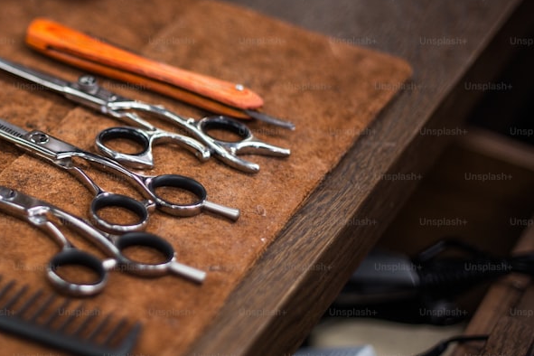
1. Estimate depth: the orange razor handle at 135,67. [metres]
~0.678 metres.
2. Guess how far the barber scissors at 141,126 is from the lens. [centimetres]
~65.5 centimetres.
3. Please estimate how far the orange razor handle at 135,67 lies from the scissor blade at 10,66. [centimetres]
~5.7 centimetres.
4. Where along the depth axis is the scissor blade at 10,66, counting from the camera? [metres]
~0.681 metres.
